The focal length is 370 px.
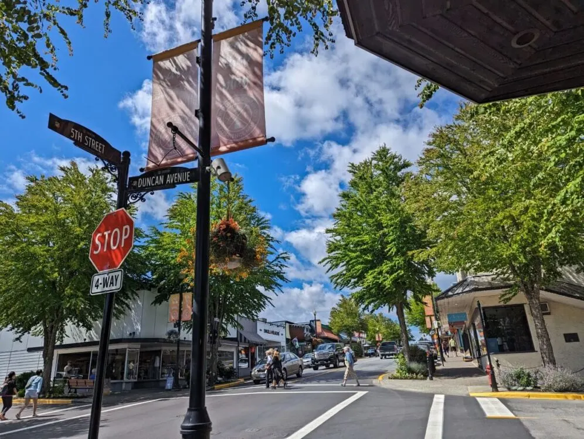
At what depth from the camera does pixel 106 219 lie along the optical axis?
4441mm

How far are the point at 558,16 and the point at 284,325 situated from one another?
52.9 metres

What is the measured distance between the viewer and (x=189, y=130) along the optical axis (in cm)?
513

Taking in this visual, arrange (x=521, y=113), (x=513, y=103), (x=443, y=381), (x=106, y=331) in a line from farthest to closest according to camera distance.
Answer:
(x=443, y=381) → (x=521, y=113) → (x=513, y=103) → (x=106, y=331)

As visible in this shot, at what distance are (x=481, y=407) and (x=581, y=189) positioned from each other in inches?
244

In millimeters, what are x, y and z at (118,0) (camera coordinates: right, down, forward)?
(-2856, -3620, 6180)

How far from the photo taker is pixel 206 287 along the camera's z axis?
4.22 metres

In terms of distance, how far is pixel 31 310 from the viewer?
19406mm

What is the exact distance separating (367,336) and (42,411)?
7061 cm

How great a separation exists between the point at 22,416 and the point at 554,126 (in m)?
19.4

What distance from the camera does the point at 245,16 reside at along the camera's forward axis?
5984mm

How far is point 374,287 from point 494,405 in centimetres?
850

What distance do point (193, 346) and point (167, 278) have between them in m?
22.2

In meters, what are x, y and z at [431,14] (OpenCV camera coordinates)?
(0.74, -1.09, 1.99)

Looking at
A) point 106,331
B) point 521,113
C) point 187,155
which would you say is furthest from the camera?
point 521,113

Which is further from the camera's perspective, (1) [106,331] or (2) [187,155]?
(2) [187,155]

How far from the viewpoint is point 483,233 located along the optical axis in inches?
527

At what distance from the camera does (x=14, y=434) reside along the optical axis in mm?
10398

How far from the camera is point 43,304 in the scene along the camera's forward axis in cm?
1948

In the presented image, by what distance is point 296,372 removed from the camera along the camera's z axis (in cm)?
2305

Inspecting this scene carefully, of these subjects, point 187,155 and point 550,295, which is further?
point 550,295

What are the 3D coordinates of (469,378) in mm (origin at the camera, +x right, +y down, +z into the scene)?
(8189, 7325, 17250)
